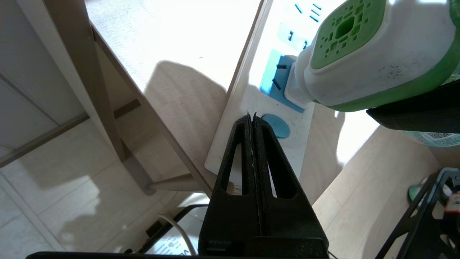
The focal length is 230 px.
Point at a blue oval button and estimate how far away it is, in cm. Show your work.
Pixel: (280, 127)
Endpoints: (268, 114), (287, 137)
Size in pixels = √((287 − 268)² + (137 − 114)²) = 30 px
Real size ≈ 2.0 cm
Distance from the camera = focal length × real size ÷ size in pixels = 230 × 2.0 ÷ 30 = 15.3 cm
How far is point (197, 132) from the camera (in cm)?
16.6
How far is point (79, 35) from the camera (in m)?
0.148
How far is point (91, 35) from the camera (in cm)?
15.6
